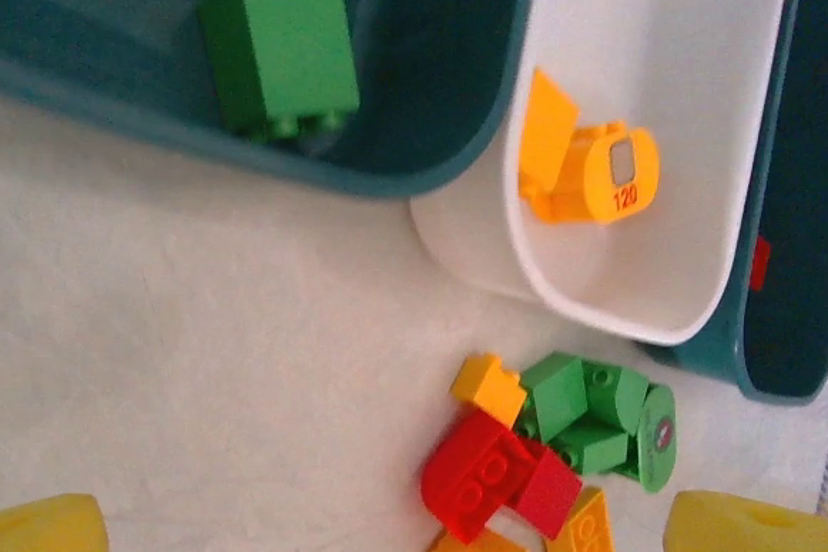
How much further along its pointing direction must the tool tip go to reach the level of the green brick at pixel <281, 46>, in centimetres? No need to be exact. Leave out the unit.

10

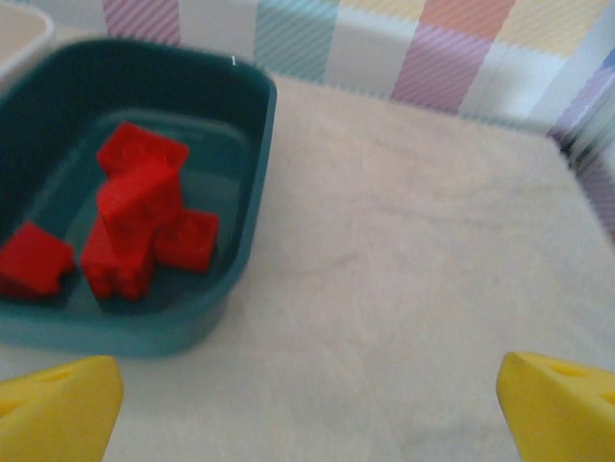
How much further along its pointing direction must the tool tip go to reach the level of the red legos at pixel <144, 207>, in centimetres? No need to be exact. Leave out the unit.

12

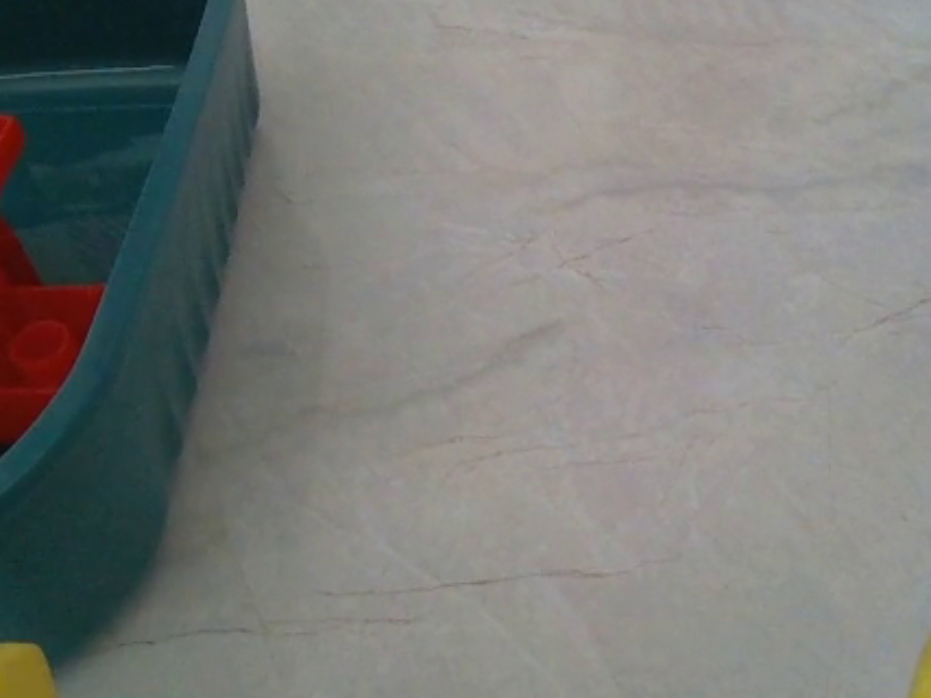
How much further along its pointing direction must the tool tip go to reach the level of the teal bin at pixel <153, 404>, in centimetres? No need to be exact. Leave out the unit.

7

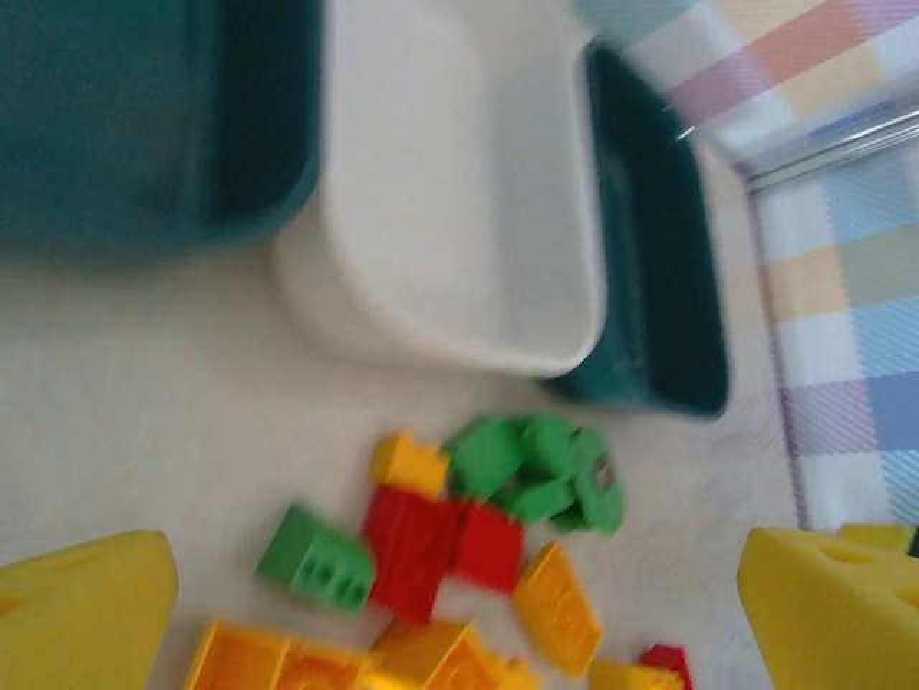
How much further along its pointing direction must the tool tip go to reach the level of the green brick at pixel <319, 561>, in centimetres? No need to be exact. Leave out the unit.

7

